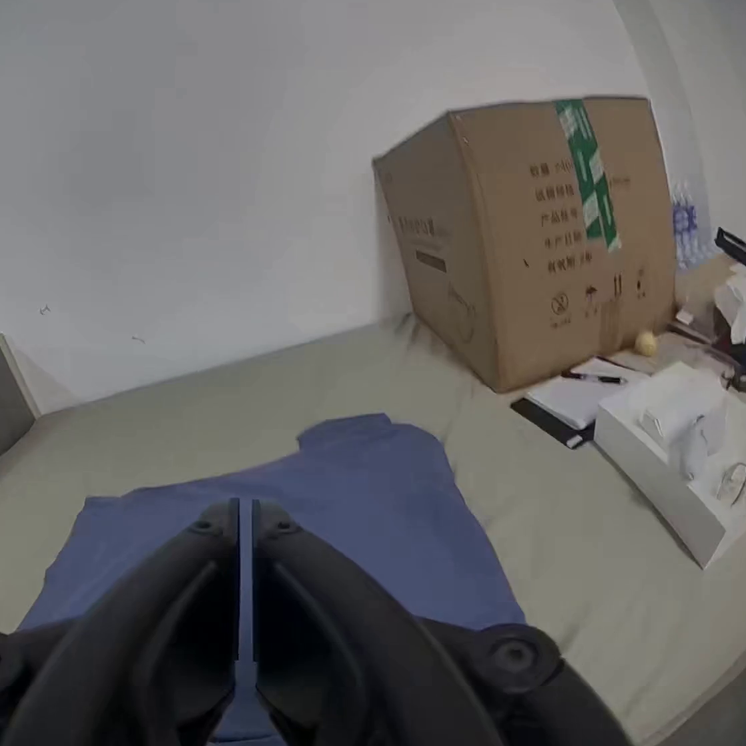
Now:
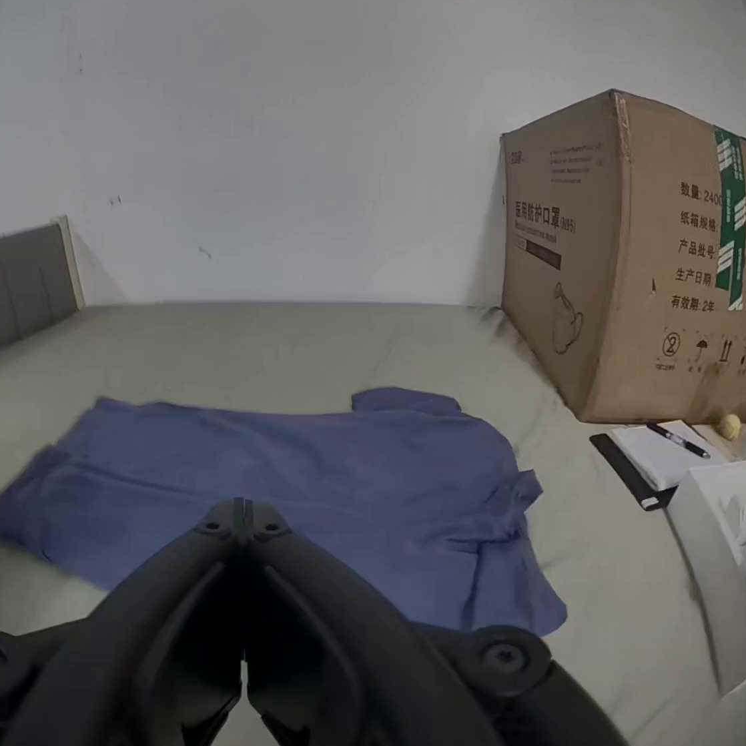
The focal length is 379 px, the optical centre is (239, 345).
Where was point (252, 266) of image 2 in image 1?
[183, 341]
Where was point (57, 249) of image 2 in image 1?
[1, 367]
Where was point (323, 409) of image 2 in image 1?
[277, 455]
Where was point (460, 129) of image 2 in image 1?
[334, 168]
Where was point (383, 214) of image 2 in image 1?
[286, 264]
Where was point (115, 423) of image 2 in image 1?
[107, 519]
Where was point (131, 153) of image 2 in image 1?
[48, 263]
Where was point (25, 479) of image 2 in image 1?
[45, 592]
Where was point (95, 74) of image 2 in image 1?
out of view
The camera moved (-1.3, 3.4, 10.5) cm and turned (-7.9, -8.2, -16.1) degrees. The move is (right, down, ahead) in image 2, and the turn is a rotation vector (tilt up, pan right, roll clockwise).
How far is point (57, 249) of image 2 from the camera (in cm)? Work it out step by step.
In image 1: (1, 367)
Lens distortion: too large to triangulate
Estimated depth ≈ 132.3 cm
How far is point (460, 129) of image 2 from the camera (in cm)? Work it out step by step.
In image 1: (334, 168)
Lens distortion: too large to triangulate
Estimated depth ≈ 80.7 cm
